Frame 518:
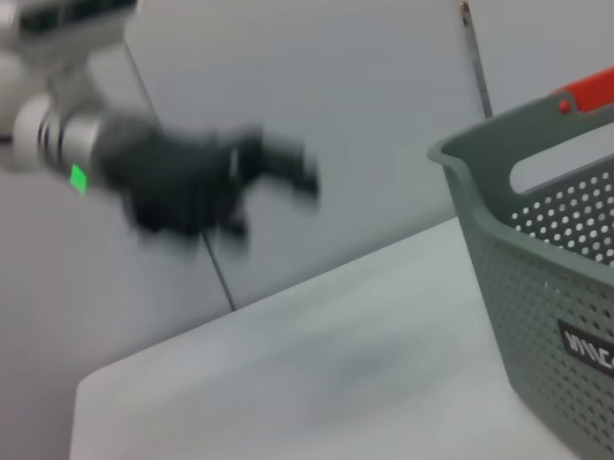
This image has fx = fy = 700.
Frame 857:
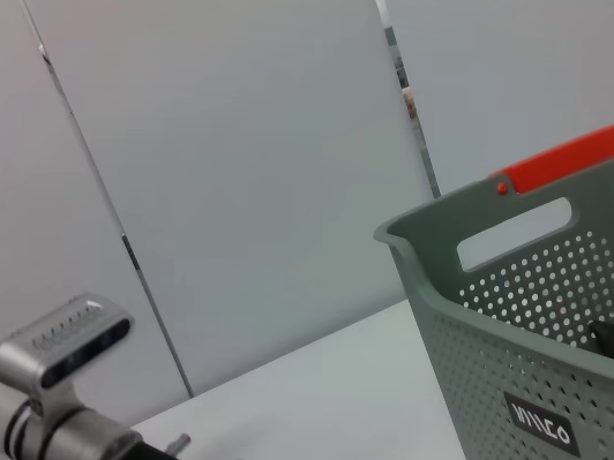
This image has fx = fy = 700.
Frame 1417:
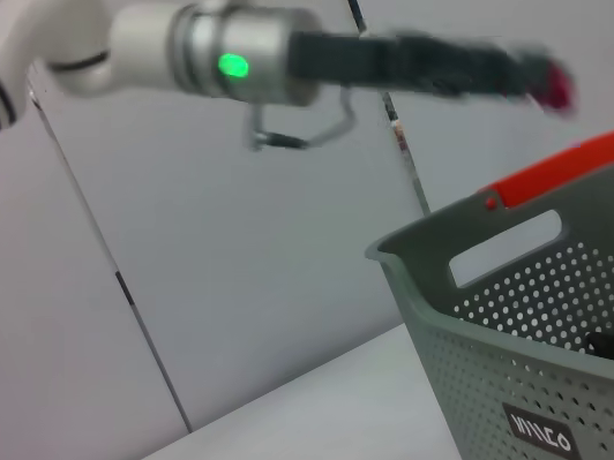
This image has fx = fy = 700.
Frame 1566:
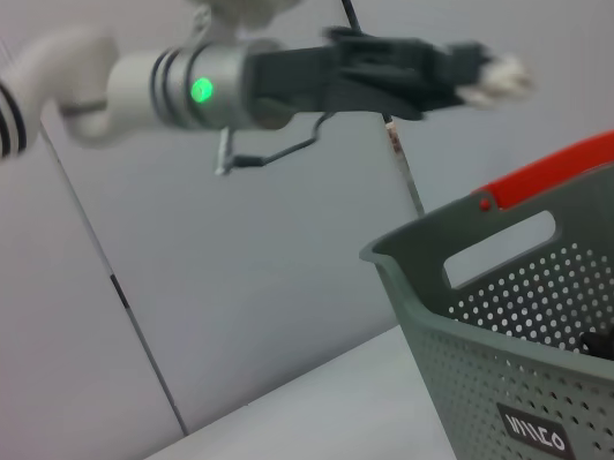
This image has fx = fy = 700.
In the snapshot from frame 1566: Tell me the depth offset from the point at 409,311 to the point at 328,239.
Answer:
Around 18.8 inches
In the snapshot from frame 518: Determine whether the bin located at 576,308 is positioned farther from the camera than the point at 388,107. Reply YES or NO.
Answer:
NO
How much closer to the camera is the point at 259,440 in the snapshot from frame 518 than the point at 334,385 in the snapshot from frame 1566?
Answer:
9.0 inches
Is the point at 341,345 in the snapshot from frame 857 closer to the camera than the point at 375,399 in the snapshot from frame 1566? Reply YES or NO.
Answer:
NO
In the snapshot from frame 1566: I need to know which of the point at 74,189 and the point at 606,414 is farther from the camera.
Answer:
The point at 74,189
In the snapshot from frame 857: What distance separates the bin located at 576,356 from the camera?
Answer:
Around 11.8 inches
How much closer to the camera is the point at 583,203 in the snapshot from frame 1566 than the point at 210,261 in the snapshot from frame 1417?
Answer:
12.3 inches
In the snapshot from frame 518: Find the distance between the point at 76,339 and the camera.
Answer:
Around 34.5 inches
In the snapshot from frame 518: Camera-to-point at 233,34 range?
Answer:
Around 32.1 inches
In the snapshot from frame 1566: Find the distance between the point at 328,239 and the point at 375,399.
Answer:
Around 9.8 inches
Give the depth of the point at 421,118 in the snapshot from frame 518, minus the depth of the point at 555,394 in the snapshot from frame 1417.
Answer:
22.2 inches
